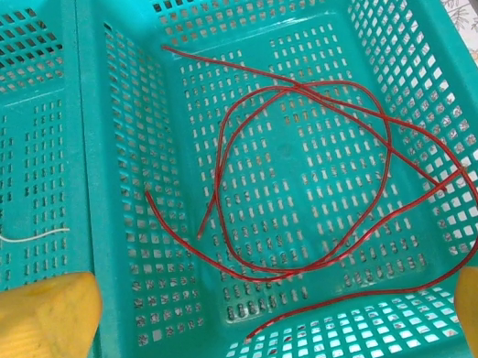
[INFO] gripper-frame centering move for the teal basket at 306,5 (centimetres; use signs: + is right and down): (+4, -5)
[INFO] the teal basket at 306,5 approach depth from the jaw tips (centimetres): 33
